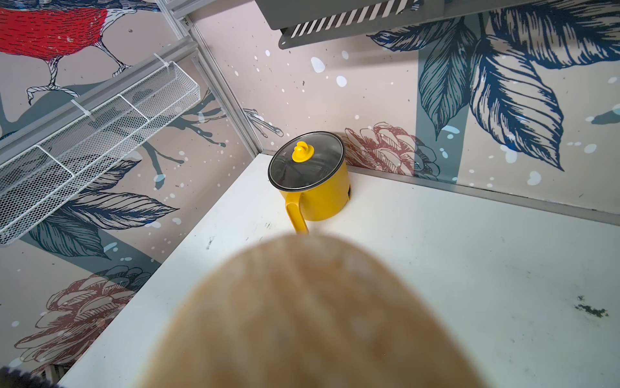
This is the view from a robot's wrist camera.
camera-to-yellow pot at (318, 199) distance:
0.44 metres.
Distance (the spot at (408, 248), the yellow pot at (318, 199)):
0.19 metres.
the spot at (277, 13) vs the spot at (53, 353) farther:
The spot at (53, 353).
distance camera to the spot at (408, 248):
0.40 metres.
